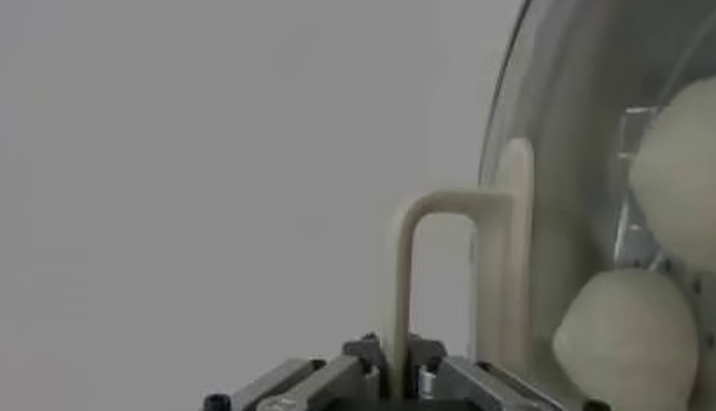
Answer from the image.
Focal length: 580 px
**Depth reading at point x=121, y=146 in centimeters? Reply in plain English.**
50.4 cm, roughly.

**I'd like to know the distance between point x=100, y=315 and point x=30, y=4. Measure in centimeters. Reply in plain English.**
Roughly 27.8 cm.

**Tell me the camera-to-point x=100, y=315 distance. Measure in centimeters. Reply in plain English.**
49.6 cm, roughly.

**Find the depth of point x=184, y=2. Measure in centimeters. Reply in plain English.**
Its depth is about 51.5 cm.

